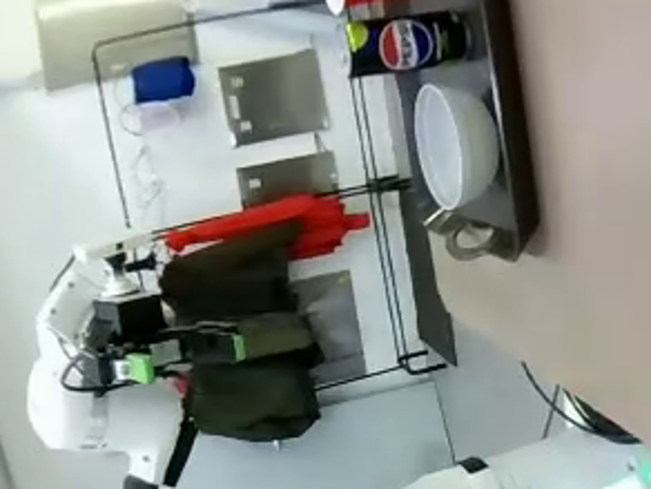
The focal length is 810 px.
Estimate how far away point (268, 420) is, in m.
4.279
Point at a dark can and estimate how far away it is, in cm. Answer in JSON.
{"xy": [386, 45], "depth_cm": 66.3}
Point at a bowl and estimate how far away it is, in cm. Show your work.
Location: (455, 130)
Endpoints: (457, 88), (457, 208)
Size in pixels = 208 - 88 = 120 px
Real size: about 10.3 cm
Distance from the camera = focal length * real size / size in pixels = 810 * 10.3 / 120 = 69.5 cm
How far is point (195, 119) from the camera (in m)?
3.579
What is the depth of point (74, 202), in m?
3.541
